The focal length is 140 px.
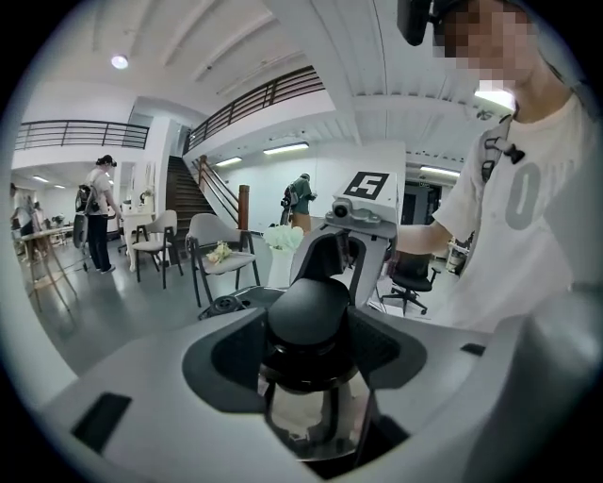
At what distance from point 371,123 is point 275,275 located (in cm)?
299.5

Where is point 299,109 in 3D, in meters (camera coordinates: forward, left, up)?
(1.806, 0.093, 2.088)

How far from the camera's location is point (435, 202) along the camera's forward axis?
3771 mm

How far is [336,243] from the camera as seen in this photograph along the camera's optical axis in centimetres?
18.6

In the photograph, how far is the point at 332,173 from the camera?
3001mm

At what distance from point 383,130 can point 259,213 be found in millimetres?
3670

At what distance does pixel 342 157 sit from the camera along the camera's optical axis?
112.07 inches

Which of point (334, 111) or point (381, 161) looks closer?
point (334, 111)

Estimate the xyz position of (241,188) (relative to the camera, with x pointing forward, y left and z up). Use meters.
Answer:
(2.546, 1.230, 1.013)

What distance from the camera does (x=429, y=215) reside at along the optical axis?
12.892ft

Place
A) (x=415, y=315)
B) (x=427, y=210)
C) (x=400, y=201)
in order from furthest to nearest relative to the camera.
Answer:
1. (x=427, y=210)
2. (x=400, y=201)
3. (x=415, y=315)

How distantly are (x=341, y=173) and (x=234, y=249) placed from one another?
8.908 feet

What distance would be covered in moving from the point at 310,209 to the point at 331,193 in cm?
61.6

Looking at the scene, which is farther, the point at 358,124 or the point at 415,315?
the point at 358,124

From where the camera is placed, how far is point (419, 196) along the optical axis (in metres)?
3.970

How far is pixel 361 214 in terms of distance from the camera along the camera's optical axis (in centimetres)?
17.2

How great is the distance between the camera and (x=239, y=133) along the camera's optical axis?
7.956 ft
